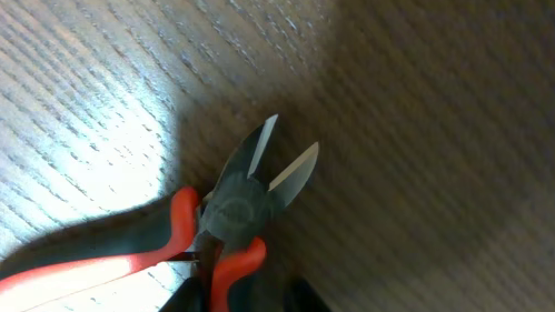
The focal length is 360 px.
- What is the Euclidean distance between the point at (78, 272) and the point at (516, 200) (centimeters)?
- about 10.8 cm
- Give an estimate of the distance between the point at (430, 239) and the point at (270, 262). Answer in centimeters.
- about 4.1 cm
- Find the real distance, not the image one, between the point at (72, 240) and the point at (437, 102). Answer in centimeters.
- about 9.4 cm
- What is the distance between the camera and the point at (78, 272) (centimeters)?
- about 8.2 cm
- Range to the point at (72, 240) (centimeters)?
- about 8.7 cm
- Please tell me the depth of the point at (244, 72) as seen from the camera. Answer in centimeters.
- about 7.9 cm
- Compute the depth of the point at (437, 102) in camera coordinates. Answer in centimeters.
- about 8.4 cm
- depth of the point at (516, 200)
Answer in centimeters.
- about 9.2 cm
